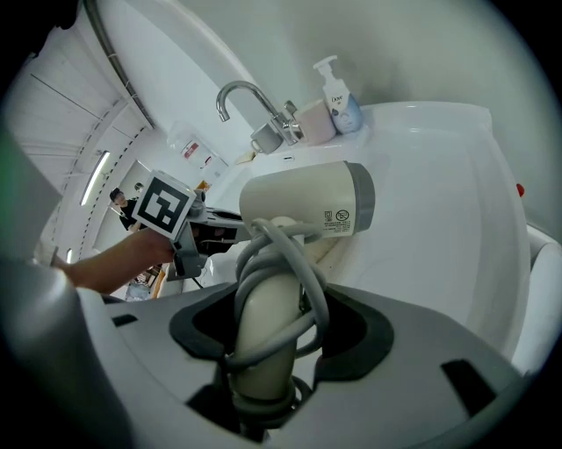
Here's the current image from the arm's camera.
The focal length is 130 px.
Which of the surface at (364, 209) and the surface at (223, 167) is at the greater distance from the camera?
surface at (223, 167)
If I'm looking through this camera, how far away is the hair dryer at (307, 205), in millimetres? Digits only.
100
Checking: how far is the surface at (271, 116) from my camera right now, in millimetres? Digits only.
342
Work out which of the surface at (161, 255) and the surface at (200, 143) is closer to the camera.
surface at (161, 255)
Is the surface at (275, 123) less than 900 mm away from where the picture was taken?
Yes
